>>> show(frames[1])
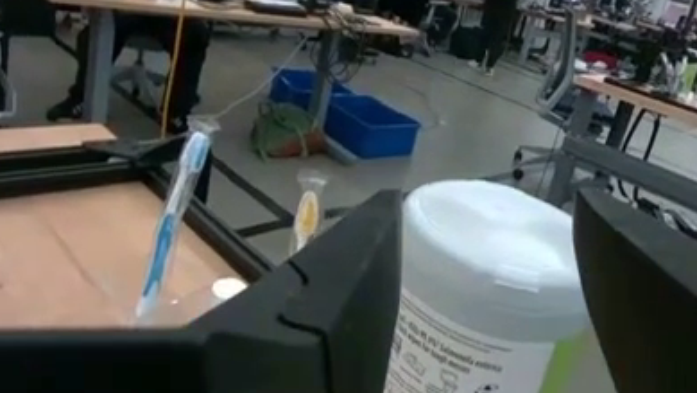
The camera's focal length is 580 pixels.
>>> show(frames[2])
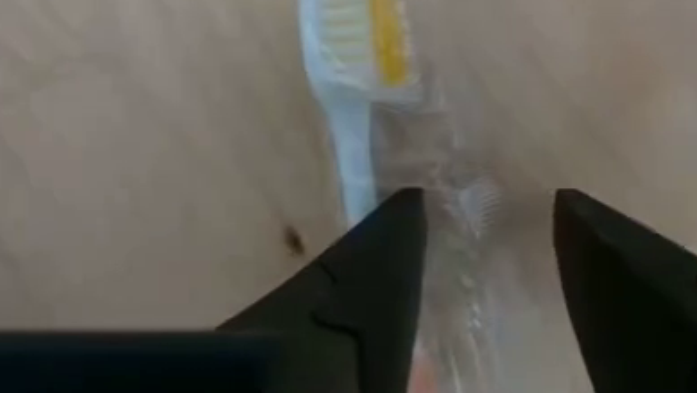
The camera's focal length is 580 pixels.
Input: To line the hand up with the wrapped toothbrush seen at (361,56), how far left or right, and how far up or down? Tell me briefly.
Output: Shift 0.9 inches to the left and 1.2 inches up.
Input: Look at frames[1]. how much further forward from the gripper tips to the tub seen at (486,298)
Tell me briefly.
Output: That'd be 4.3 inches.
